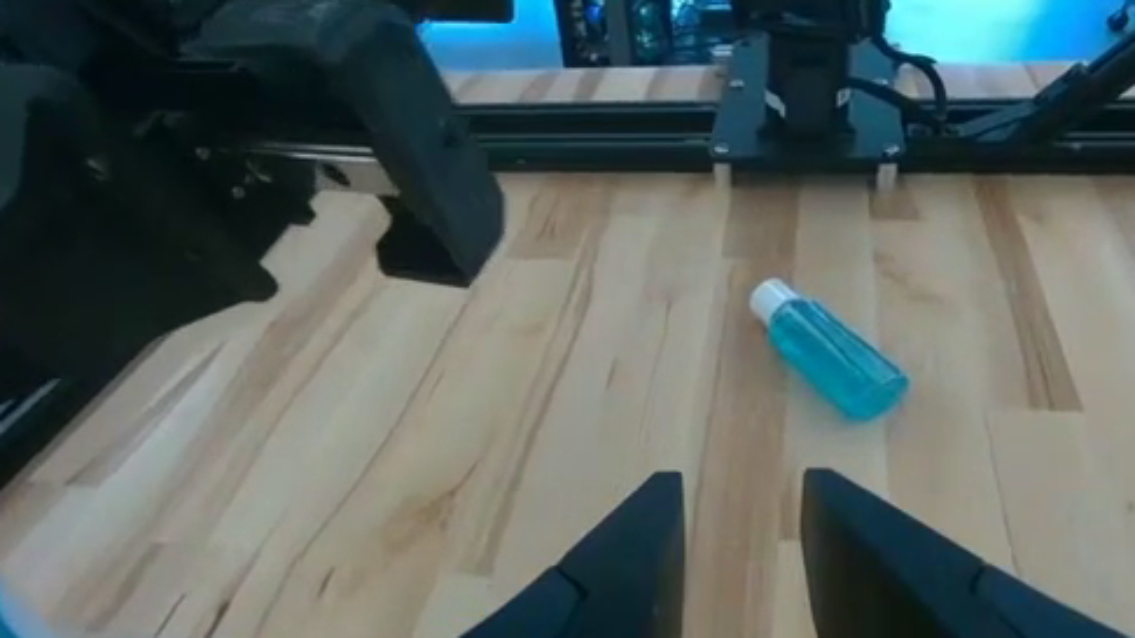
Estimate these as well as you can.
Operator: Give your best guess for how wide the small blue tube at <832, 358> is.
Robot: Approx. 30 mm.
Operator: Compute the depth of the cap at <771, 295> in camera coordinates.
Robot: Approx. 381 mm.
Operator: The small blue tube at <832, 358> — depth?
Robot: Approx. 344 mm.
